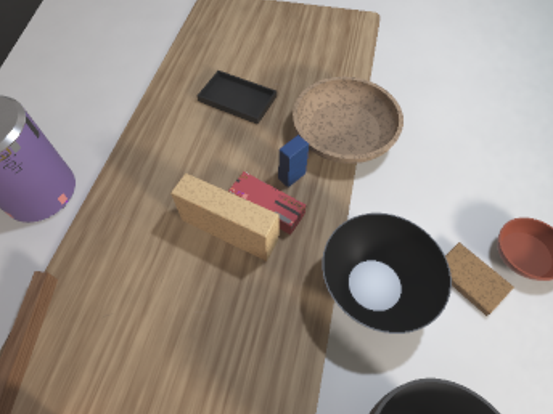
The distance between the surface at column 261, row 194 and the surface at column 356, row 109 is 0.16 m.
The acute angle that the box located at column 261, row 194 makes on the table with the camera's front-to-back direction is 58 deg.
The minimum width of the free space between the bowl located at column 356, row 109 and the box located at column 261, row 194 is 0.05 m.
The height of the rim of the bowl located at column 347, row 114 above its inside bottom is 0.02 m.
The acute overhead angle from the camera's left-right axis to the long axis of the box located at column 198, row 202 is 26 deg.
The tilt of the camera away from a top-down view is 29 deg.
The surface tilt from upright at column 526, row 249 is 90 deg.
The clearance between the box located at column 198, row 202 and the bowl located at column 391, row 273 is 0.04 m.
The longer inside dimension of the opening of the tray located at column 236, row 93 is 0.08 m.
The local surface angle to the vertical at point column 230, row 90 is 88 deg.
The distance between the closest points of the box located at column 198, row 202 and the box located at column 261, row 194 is 0.01 m.
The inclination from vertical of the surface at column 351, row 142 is 90 deg.
